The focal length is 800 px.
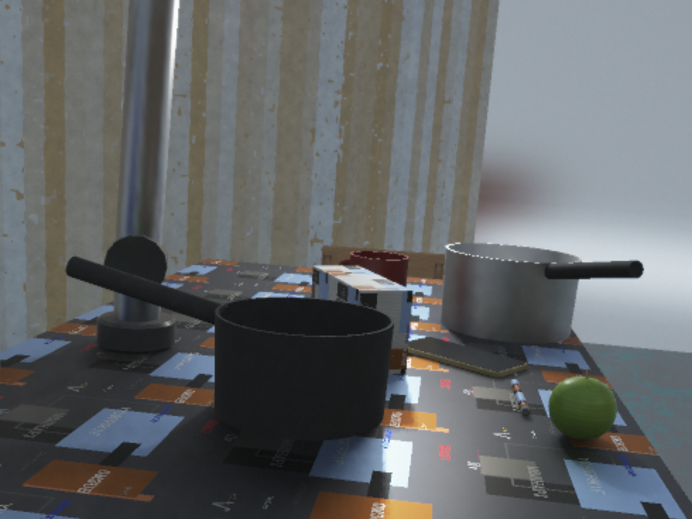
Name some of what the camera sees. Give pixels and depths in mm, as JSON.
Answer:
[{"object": "phone", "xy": [465, 357], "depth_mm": 986}, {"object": "pot", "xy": [281, 365], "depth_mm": 682}]

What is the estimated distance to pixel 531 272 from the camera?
43.42 inches

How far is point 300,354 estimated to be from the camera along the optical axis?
67.9 cm

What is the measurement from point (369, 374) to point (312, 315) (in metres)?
0.150

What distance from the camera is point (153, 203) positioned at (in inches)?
36.42

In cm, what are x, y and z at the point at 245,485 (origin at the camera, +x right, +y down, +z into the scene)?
(-7.6, 17.1, 59.3)

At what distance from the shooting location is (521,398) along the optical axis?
83.2 centimetres

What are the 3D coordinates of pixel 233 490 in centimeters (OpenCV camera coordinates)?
(-8.3, 17.2, 58.4)

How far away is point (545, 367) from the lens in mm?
997

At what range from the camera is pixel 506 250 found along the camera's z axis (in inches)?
50.99

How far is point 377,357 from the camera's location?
71.7cm

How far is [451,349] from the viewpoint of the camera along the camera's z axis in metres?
1.023
